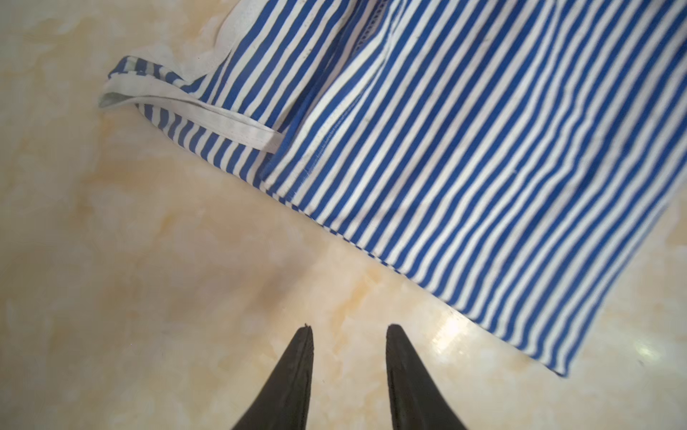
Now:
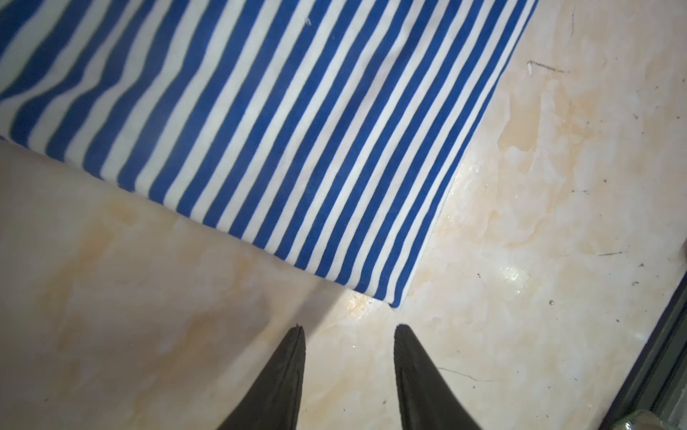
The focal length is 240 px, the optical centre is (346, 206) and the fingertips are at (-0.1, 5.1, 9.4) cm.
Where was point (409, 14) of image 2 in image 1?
[587, 156]
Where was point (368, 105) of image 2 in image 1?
[548, 220]
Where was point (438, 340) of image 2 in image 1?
[592, 414]
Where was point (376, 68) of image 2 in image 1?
[557, 194]
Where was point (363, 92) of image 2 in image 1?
[545, 210]
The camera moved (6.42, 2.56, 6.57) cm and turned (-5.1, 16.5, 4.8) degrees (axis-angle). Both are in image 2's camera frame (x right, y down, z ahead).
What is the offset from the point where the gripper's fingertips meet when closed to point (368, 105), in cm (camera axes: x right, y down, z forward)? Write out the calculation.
In image 1: (548, 220)
Lens distortion: small
With the camera's turn undone = (548, 220) rotated by (5.1, -16.5, -4.8) degrees = (451, 186)
Shift in x = 451 − 368 = 83 px
Pixels from centre = 451 − 346 = 105 px
Depth = (focal length × move right − pixels from centre × move ahead) ÷ shift = (240 × 6.42 − 105 × 6.57) ÷ 83 = (1540.8 − 689.85) ÷ 83 = 850.95 ÷ 83 = 10.3 cm
Right of the camera ≈ 0.9 cm
Down from the camera ≈ -4.0 cm
Offset = (right, down, depth) − fingertips = (0.9, -4.0, 10.3) − (-0.1, 5.1, 9.4) = (1.0, -9.1, 0.9) cm
Between the fingers? no
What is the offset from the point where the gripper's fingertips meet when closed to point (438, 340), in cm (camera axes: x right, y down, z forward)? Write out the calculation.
In image 1: (592, 414)
Lens distortion: small
With the camera's turn undone = (592, 414) rotated by (5.1, -16.5, -4.8) degrees = (482, 330)
Shift in x = 482 − 438 = 44 px
Pixels from centre = 482 − 346 = 136 px
Depth = (focal length × move right − pixels from centre × move ahead) ÷ shift = (240 × 6.42 − 136 × 6.57) ÷ 44 = (1540.8 − 893.52) ÷ 44 = 647.28 ÷ 44 = 14.7 cm
Right of the camera ≈ 5.6 cm
Down from the camera ≈ 7.6 cm
Offset = (right, down, depth) − fingertips = (5.6, 7.6, 14.7) − (-0.1, 5.1, 9.4) = (5.7, 2.5, 5.3) cm
Between the fingers? no
